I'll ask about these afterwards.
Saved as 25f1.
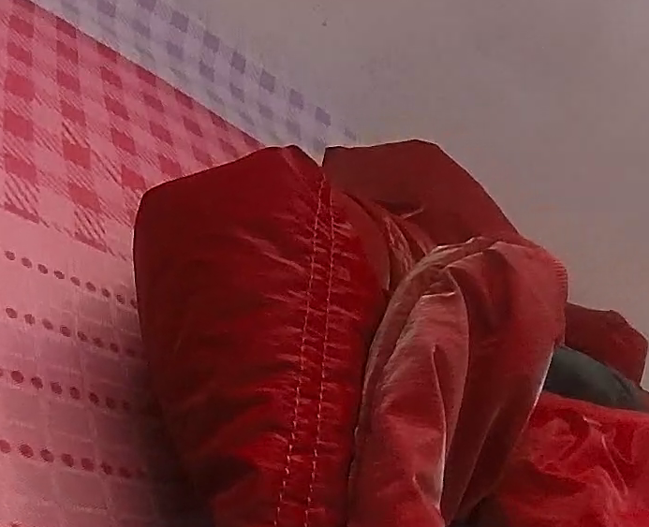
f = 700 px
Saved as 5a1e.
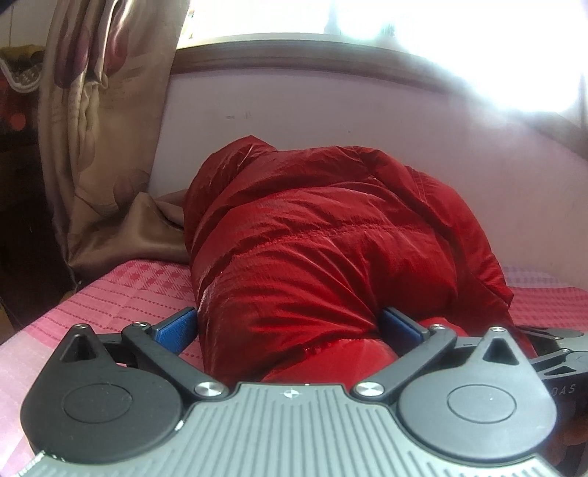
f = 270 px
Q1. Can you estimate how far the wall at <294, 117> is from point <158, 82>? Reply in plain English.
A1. Estimated: 240 mm.

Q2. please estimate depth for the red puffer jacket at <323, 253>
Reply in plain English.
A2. Estimated at 126 mm.

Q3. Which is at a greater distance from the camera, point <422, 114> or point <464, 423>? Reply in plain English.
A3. Probably point <422, 114>.

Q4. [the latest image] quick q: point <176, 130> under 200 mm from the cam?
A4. nope

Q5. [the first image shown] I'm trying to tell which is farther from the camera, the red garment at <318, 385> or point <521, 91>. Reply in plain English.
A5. Point <521, 91>, I'd say.

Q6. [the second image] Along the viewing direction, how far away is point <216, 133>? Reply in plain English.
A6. 413 mm, roughly.

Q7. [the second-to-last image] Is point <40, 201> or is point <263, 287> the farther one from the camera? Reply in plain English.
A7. point <40, 201>

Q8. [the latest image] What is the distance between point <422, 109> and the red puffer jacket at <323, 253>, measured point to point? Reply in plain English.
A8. About 364 mm, straight-line.

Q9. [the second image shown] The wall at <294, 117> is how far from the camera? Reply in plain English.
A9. It's 388 mm away.

